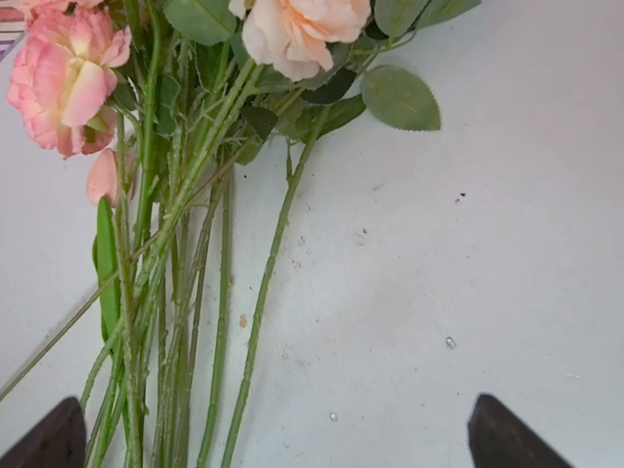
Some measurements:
**Question:** In which direction, leftward or rightward from the camera, would a sideways sweep of the stem at pixel column 292, row 186 bring it into contact with the leaf at pixel column 400, row 100? Answer in JSON.
**Answer:** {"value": "rightward"}

**Question:** If the stem at pixel column 292, row 186 is struck on the side facing toward the leaf at pixel column 400, row 100, which way does it get knocked from the camera's view, right or left? Answer in JSON.
**Answer:** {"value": "left"}

